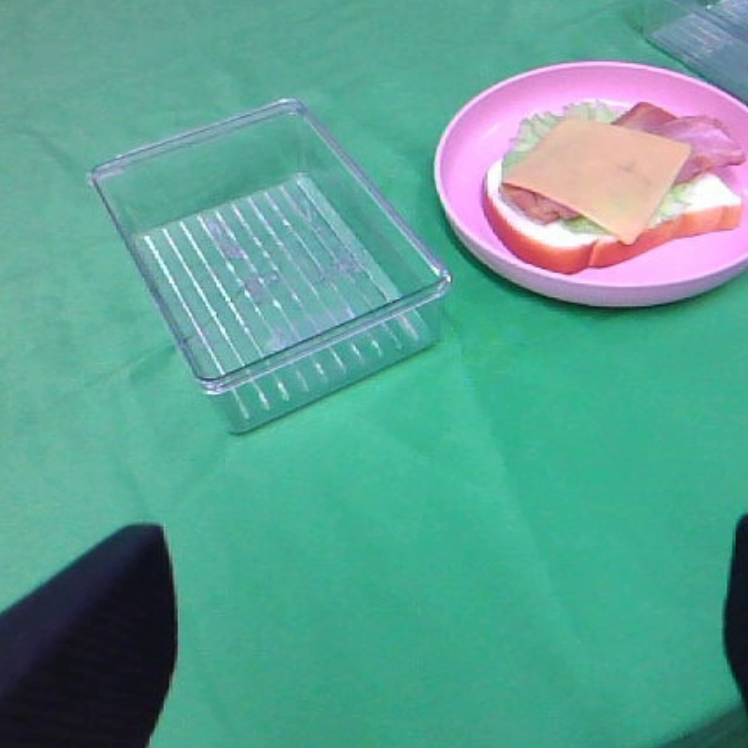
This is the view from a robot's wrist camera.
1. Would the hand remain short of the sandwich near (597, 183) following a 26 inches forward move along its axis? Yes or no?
No.
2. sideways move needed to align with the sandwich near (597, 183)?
Right by 3.7 inches.
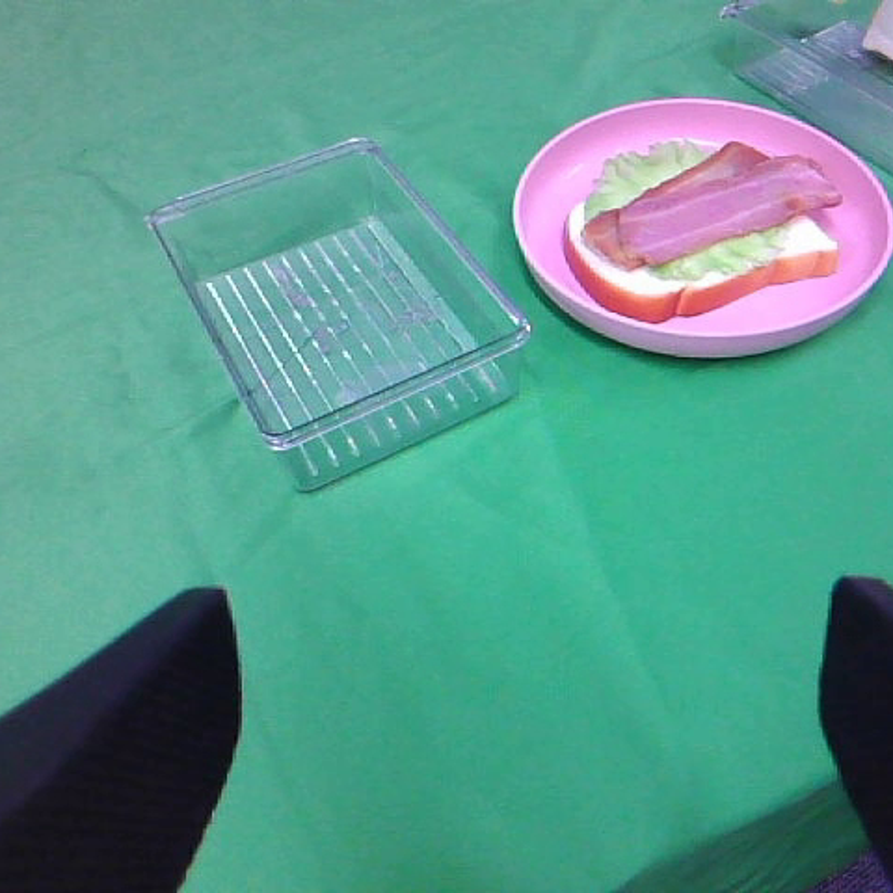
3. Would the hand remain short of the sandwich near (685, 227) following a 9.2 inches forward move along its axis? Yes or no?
Yes.
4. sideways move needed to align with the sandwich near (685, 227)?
Right by 3.7 inches.
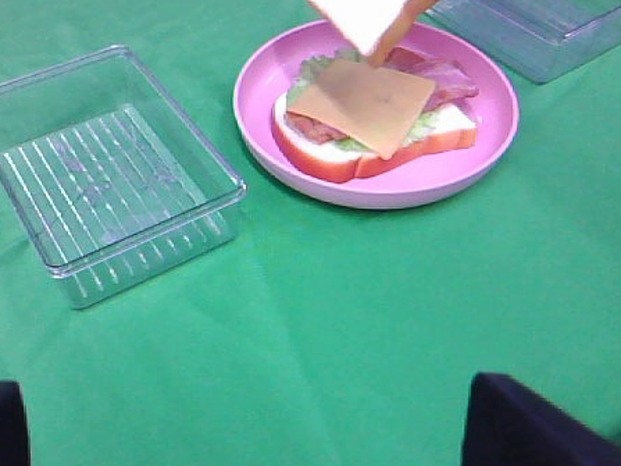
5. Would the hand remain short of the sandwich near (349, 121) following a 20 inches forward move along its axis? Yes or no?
No.
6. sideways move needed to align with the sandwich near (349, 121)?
Right by 3.3 inches.
